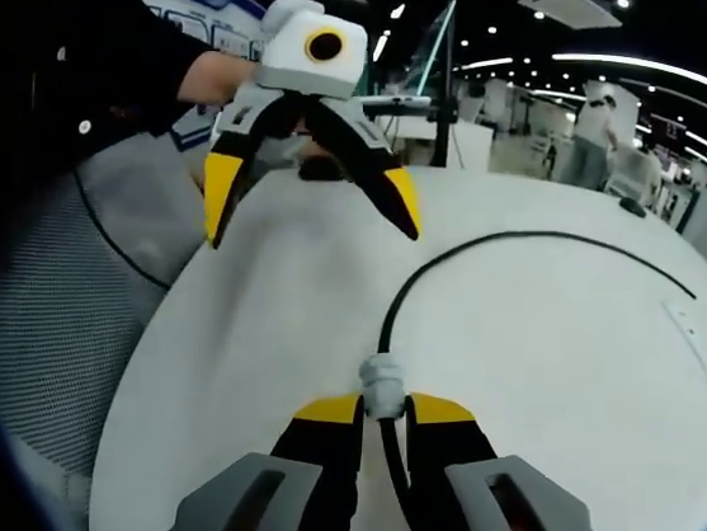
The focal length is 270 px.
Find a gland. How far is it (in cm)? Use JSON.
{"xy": [383, 386], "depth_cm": 10.9}
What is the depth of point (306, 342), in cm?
16.9
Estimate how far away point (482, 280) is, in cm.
22.6
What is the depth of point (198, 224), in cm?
29.9
